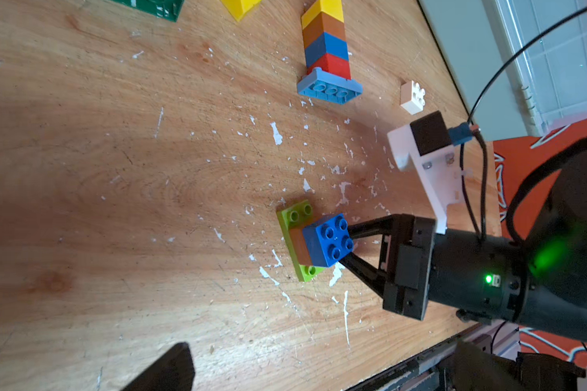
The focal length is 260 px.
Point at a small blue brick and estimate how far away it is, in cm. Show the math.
Location: (325, 234)
Endpoints: (322, 219), (335, 262)
Span in pixels = sqrt((335 - 322)^2 + (262 - 219)^2) = 45 px
Physical span: about 3.6 cm
Distance = focal length * physical span / span in pixels = 260 * 3.6 / 45 = 20.8 cm
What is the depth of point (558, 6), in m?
0.37
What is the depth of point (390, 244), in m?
0.21
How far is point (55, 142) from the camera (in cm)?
14.6
